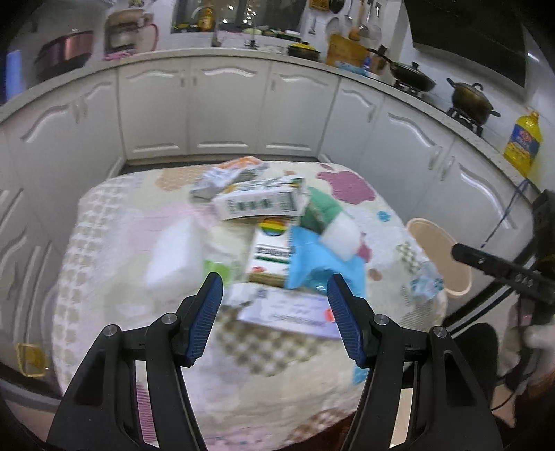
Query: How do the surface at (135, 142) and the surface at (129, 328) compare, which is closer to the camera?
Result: the surface at (129, 328)
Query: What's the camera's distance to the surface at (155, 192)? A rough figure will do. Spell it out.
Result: twelve inches
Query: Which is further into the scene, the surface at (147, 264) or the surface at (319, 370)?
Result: the surface at (147, 264)
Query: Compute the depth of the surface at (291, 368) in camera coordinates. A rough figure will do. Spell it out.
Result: seven inches
